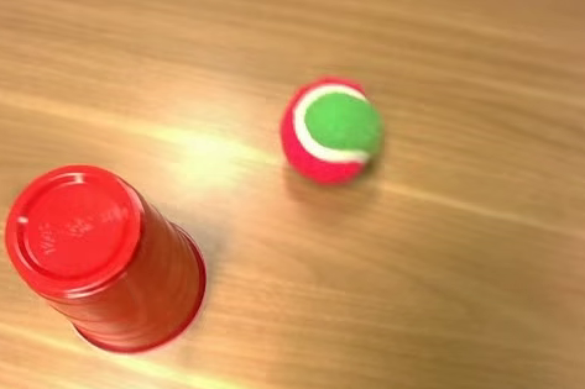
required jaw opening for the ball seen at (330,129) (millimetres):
63
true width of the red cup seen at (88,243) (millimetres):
64
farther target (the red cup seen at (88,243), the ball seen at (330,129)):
ball
